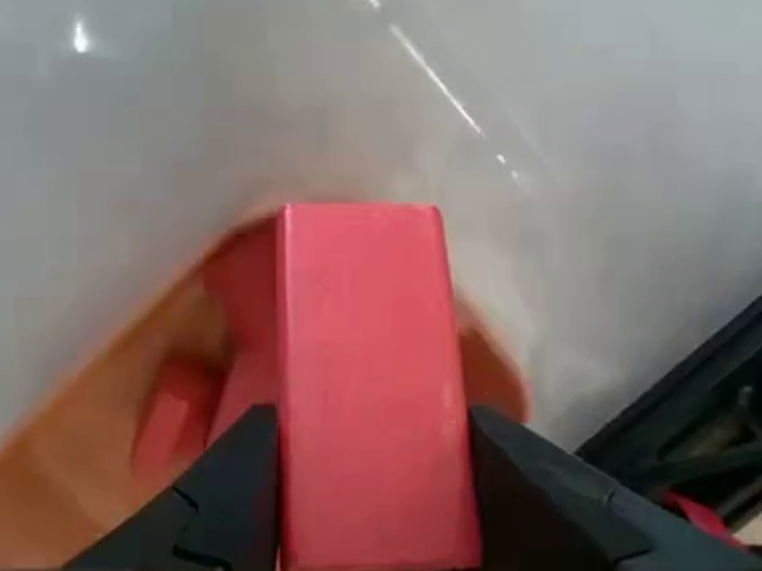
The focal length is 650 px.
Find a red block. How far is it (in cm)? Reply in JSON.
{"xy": [380, 514], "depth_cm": 9.5}
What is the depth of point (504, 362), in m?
0.188
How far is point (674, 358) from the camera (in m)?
0.251
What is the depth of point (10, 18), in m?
0.183
